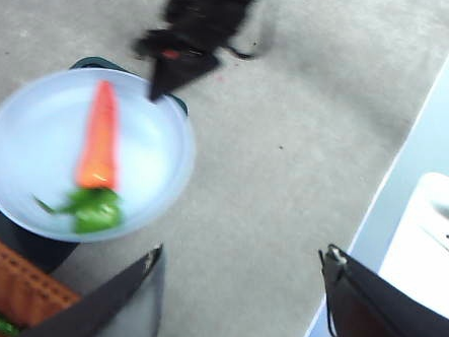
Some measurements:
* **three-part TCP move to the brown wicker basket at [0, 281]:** Left by 21 centimetres, down by 16 centimetres, forward by 22 centimetres
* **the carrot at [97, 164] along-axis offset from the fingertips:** 35 centimetres
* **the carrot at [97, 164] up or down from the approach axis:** Down
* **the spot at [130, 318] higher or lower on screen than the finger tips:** Lower
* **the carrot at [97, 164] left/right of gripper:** Left
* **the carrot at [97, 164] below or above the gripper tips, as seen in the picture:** Above
